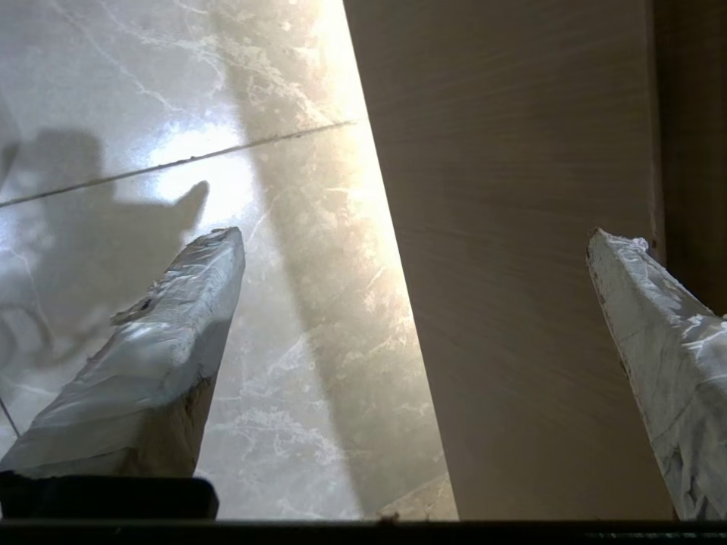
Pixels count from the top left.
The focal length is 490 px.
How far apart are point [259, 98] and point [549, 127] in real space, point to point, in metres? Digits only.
0.427
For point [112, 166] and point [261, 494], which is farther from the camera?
point [261, 494]
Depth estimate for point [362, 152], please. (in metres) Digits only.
0.640
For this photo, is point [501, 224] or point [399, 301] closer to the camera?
point [501, 224]
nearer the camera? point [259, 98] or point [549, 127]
point [549, 127]
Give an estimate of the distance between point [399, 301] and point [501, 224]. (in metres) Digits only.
0.411
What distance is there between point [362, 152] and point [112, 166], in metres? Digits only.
0.291
